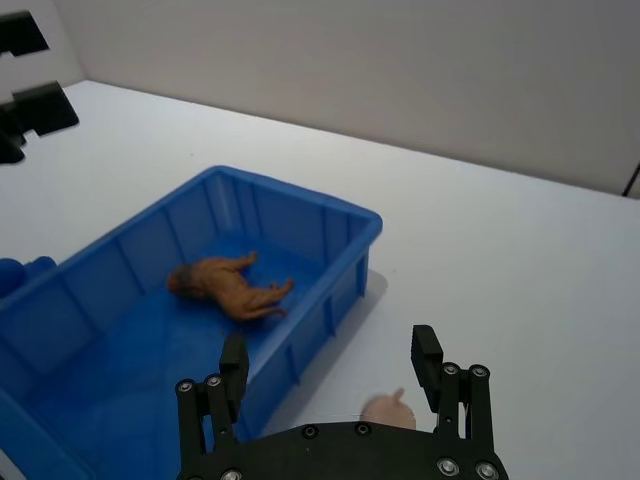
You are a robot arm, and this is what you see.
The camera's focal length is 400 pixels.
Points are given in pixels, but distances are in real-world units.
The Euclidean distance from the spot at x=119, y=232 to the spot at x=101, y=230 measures 5.8 in.
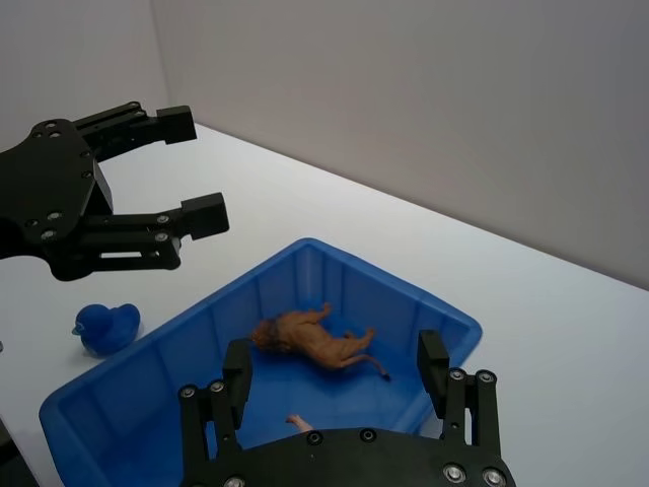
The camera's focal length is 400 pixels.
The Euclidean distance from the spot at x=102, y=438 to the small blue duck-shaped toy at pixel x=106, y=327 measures 3.9 in.
